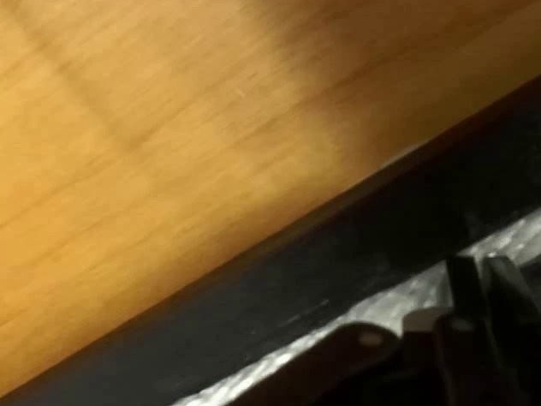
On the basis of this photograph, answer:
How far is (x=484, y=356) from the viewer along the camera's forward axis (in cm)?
10.9

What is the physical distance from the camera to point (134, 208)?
0.775 ft

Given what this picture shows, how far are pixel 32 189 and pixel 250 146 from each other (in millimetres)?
81

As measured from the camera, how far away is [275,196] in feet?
0.74

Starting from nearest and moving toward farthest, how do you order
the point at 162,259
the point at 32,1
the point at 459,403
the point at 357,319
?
the point at 459,403 → the point at 357,319 → the point at 32,1 → the point at 162,259

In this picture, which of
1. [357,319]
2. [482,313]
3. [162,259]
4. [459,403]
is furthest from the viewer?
[162,259]

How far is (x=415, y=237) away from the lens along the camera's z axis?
16.3 cm

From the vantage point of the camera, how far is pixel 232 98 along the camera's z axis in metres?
0.21

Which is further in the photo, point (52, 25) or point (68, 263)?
point (68, 263)

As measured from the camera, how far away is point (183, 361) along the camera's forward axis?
0.19 metres

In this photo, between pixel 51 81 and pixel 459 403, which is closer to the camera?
pixel 459 403

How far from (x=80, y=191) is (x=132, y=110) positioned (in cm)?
3.8

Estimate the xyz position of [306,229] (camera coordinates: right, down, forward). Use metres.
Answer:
(0.010, 0.007, 0.169)

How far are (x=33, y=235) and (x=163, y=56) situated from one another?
8.7 cm

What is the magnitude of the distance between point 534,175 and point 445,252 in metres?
0.03

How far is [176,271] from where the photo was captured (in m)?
0.24

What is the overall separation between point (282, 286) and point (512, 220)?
6.5 cm

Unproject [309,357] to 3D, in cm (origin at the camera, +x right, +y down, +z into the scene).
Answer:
(0.7, 2.8, 11.4)

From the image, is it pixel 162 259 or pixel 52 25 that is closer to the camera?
pixel 52 25

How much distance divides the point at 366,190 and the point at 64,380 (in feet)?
0.36

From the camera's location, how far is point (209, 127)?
0.22 meters

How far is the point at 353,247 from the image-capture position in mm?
167

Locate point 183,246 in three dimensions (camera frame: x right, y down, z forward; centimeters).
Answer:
(-3.1, 1.6, 23.9)
